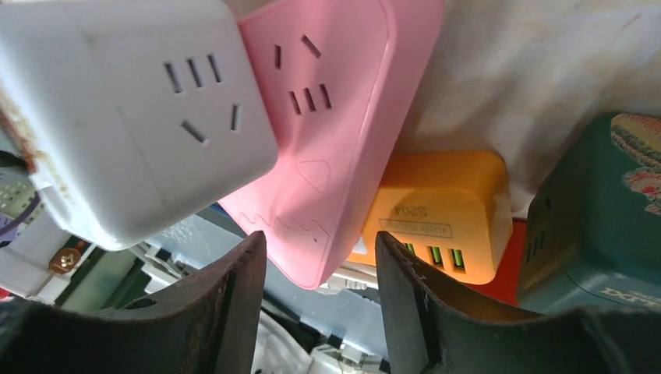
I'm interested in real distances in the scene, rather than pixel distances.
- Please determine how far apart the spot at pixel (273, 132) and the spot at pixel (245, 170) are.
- 19 millimeters
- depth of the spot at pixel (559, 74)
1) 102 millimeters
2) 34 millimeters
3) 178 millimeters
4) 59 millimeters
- 1
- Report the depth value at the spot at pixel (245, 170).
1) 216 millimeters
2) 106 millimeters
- 2
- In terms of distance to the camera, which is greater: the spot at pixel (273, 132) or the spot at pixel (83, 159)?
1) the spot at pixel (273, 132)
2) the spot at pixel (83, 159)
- 1
